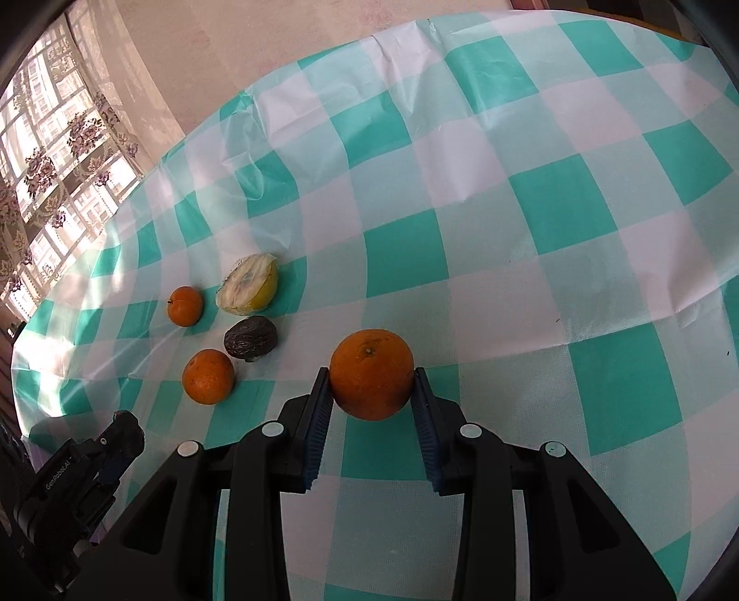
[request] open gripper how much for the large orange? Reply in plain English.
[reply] That'd be about 1.3 inches.
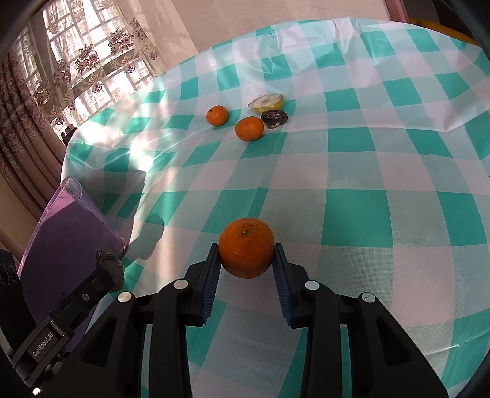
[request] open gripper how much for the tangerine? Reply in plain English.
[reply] That'd be about 1.3 inches.
